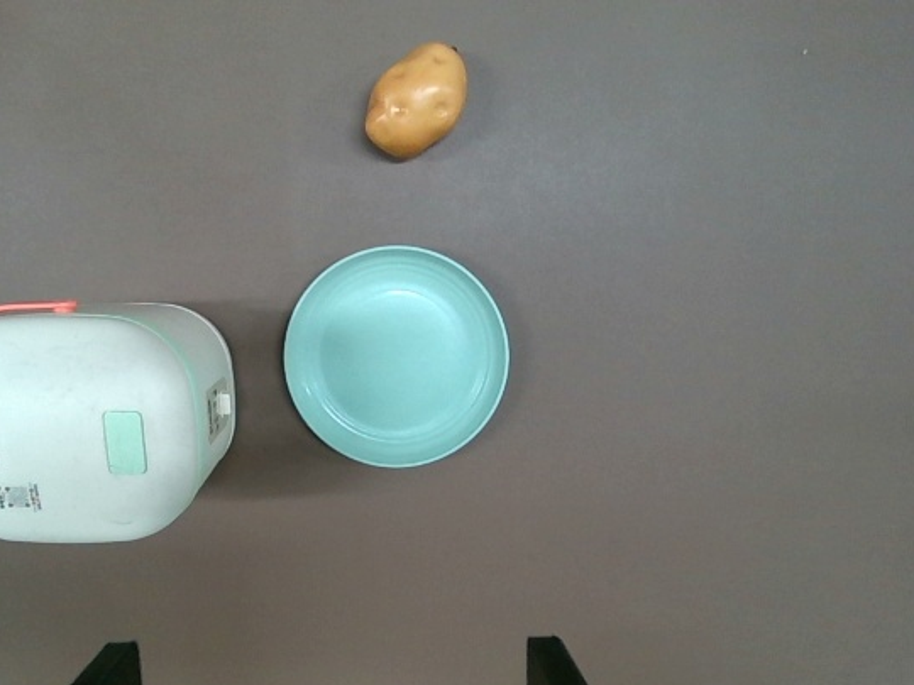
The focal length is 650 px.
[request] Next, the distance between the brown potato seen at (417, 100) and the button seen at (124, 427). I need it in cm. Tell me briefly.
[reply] Around 32.8 centimetres.
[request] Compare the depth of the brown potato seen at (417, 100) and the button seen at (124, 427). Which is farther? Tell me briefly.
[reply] I'd go with the brown potato.
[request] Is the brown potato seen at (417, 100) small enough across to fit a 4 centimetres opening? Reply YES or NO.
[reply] NO
